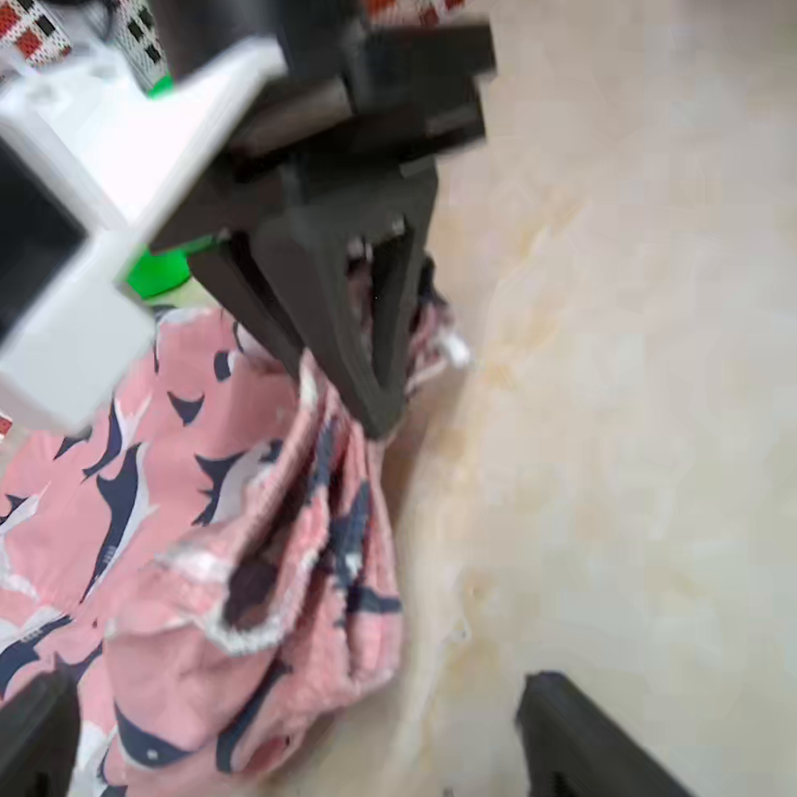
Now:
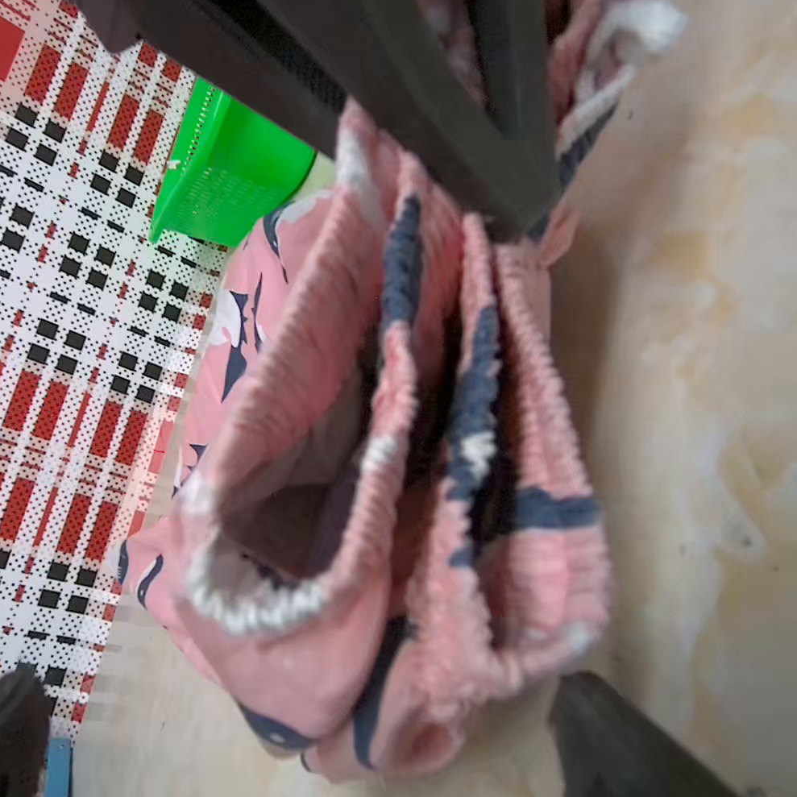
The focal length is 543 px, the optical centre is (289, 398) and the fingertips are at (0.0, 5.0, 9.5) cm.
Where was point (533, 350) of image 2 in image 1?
[380, 508]
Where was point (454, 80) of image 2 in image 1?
[361, 349]
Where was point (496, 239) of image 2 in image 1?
[367, 439]
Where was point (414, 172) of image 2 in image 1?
[335, 398]
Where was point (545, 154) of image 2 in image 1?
[399, 395]
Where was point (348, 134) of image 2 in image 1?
[306, 370]
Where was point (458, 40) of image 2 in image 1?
[365, 325]
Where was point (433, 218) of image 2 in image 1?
[340, 425]
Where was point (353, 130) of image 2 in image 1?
[308, 367]
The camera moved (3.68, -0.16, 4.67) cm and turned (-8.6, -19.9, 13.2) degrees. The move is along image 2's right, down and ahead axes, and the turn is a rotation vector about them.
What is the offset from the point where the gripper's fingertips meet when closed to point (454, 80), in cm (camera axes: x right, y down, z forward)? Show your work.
Same point in image 1: (361, 349)
Lens distortion: small, but non-square pixels can throw off triangulation
Depth ≈ 8.8 cm
Right of the camera ≈ 2.7 cm
Down from the camera ≈ -4.8 cm
From the fingertips = (right, down, depth) − fingertips = (2.7, -4.8, 8.8) − (0.0, 5.0, 9.5) = (2.7, -9.8, -0.7) cm
Is that point where the fingertips would close? no
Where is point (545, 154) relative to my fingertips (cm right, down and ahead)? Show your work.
Same point in image 1: (399, 395)
Lens distortion: small, but non-square pixels can throw off triangulation
Depth ≈ 9.9 cm
Right of the camera ≈ 4.7 cm
Down from the camera ≈ -4.2 cm
From the fingertips = (right, down, depth) − fingertips = (4.7, -4.2, 9.9) − (0.0, 5.0, 9.5) = (4.7, -9.2, 0.4) cm
Is that point where the fingertips would close? no
